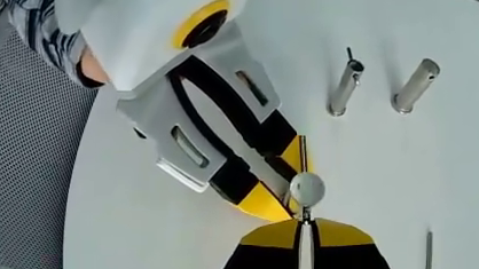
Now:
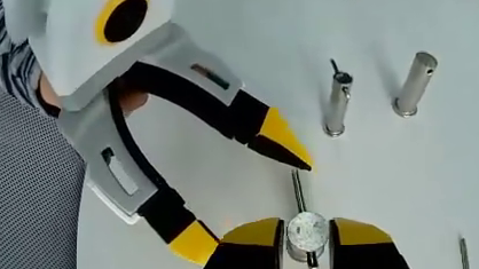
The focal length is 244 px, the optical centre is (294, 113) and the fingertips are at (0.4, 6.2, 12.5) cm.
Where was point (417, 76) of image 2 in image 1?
[419, 79]
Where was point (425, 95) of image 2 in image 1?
[423, 97]
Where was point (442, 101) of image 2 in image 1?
[438, 105]
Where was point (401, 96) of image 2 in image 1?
[401, 93]
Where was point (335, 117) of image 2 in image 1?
[339, 99]
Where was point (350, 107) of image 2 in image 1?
[355, 92]
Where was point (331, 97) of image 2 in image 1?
[341, 81]
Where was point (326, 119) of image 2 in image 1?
[330, 99]
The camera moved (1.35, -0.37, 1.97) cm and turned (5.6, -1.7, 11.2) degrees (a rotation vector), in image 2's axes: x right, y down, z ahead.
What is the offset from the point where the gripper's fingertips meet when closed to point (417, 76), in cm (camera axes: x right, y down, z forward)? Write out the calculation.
In image 1: (419, 79)
Lens distortion: too large to triangulate
Estimated depth ≈ 18.0 cm
Right of the camera ≈ 10.1 cm
Down from the camera ≈ -3.0 cm
Offset = (right, down, depth) - fingertips = (10.1, -3.0, 18.0) - (0.4, 6.2, 12.5) = (9.7, -9.2, 5.5) cm
Between the fingers? no
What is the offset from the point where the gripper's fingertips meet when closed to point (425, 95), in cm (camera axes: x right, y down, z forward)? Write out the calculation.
In image 1: (423, 97)
Lens distortion: too large to triangulate
Estimated depth ≈ 23.2 cm
Right of the camera ≈ 14.0 cm
Down from the camera ≈ -1.9 cm
Offset = (right, down, depth) - fingertips = (14.0, -1.9, 23.2) - (0.4, 6.2, 12.5) = (13.6, -8.1, 10.7) cm
Between the fingers? no
